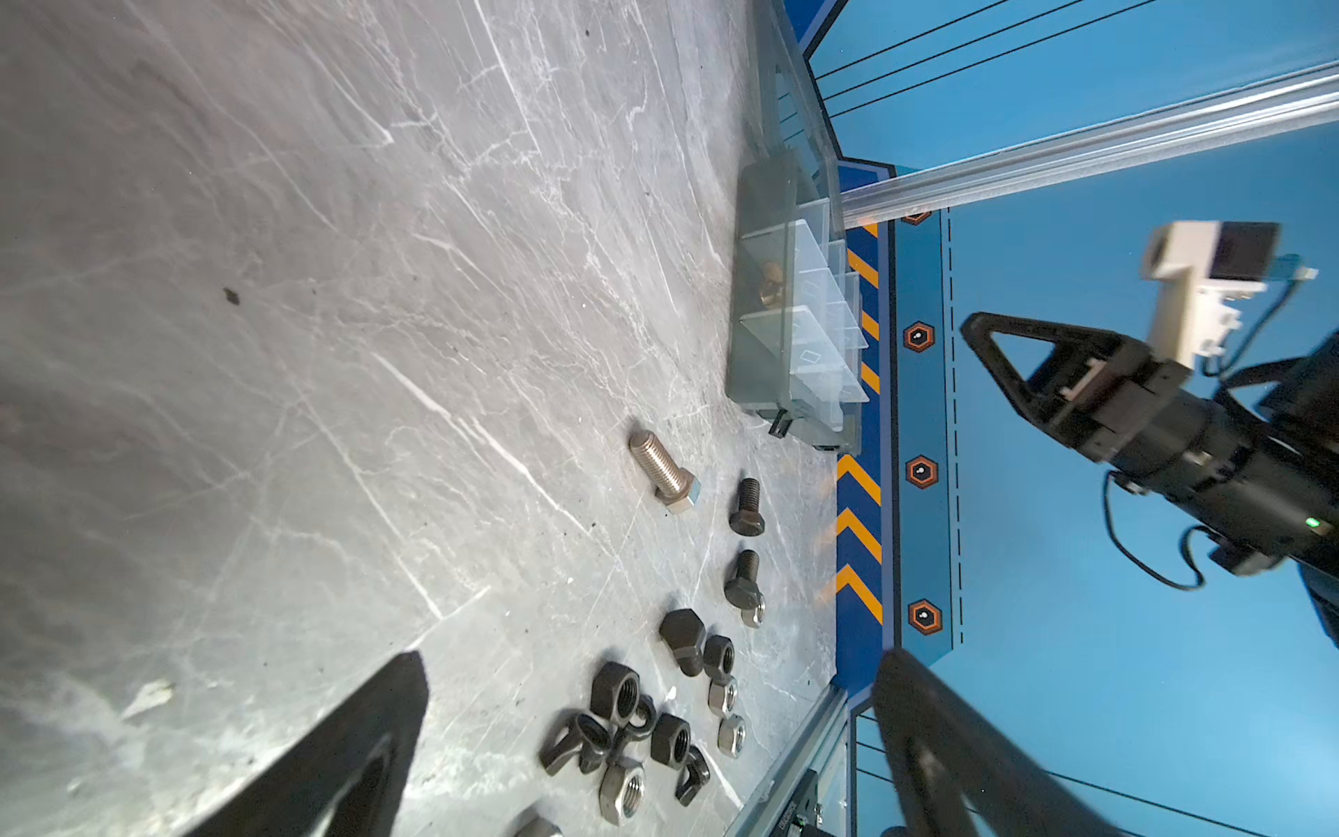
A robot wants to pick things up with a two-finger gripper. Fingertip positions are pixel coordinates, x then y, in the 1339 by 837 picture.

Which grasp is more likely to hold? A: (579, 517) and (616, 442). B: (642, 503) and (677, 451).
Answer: B

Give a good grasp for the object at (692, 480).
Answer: [[641, 495], [669, 443]]

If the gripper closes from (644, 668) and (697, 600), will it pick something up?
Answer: Yes

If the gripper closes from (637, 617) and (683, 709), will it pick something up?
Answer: No

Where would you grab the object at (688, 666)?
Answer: [[656, 603], [697, 693]]

